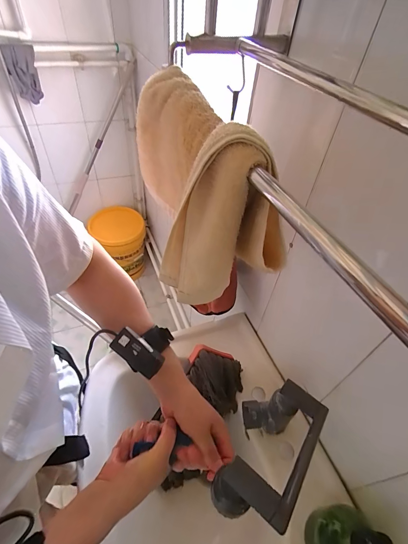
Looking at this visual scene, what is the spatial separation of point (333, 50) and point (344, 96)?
0.220 meters

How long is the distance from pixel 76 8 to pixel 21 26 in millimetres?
193

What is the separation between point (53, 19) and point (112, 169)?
1.931ft

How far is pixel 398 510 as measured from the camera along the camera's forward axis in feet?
1.263

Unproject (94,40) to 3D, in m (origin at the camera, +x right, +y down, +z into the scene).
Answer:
(-0.398, -0.847, 1.020)

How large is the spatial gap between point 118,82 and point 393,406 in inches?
53.23

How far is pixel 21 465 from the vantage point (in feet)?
0.992

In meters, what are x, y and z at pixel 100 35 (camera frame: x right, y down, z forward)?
(-0.373, -0.855, 1.006)

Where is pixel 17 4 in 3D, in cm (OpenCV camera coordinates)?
(-59.9, -86.2, 90.0)

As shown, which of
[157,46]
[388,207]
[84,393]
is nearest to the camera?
[388,207]

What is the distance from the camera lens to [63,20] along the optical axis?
0.976 meters

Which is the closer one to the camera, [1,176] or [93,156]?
[1,176]

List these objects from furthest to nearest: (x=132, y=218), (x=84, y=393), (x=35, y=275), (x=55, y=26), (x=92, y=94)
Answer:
(x=132, y=218)
(x=92, y=94)
(x=55, y=26)
(x=84, y=393)
(x=35, y=275)

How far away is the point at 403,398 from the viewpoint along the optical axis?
0.381m

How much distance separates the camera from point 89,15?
38.35 inches

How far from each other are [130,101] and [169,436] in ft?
4.159

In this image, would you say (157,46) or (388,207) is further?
(157,46)

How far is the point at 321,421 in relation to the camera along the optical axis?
42.8 centimetres

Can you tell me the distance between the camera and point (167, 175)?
41.8cm

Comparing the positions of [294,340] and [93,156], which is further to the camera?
[93,156]

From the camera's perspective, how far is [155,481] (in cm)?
34.7

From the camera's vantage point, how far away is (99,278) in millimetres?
402

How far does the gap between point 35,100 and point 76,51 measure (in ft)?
0.800
